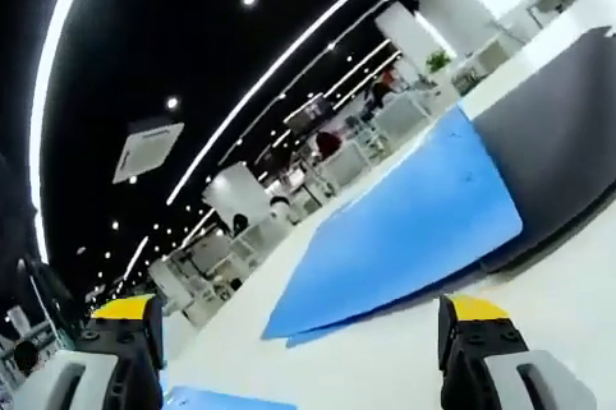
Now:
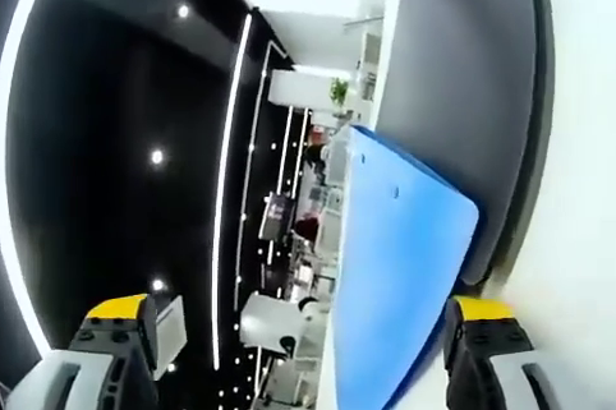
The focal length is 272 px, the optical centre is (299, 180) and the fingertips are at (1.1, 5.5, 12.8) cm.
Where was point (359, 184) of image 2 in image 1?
[431, 153]
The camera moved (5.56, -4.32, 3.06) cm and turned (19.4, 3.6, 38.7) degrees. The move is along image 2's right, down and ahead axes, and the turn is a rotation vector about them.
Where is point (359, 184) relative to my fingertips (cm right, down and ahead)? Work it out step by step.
Same point in image 1: (431, 153)
Lens distortion: too large to triangulate
Depth by eye ≈ 28.2 cm
Right of the camera ≈ 6.4 cm
Down from the camera ≈ 0.4 cm
From the fingertips = (right, down, depth) - fingertips = (6.4, 0.4, 28.2) - (1.1, 5.5, 12.8) = (5.3, -5.1, 15.4) cm
Between the fingers? no
